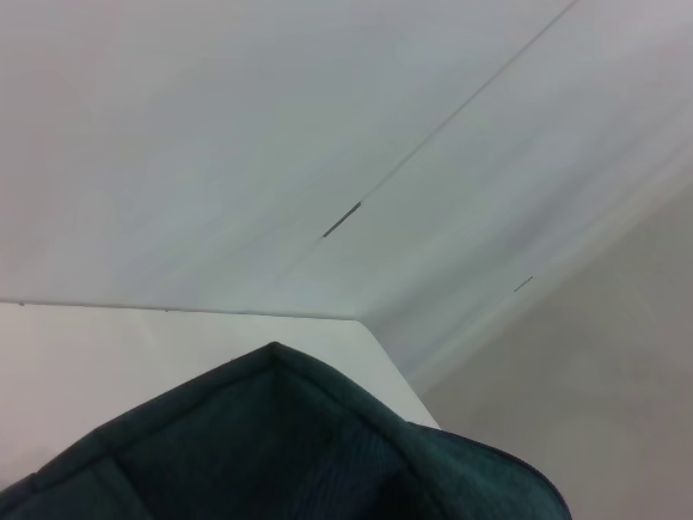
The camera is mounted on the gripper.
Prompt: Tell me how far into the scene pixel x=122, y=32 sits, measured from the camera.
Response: About 31.0 centimetres.

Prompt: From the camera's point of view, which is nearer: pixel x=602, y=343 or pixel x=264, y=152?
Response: Pixel x=264, y=152.

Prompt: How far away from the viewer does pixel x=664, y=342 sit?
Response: About 154.2 centimetres.

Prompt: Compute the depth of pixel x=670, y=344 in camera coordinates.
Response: About 153.8 centimetres.

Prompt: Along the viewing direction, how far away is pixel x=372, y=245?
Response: About 68.9 centimetres.

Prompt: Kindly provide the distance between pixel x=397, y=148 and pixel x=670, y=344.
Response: About 120.4 centimetres.

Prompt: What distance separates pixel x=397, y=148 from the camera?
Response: About 55.3 centimetres.

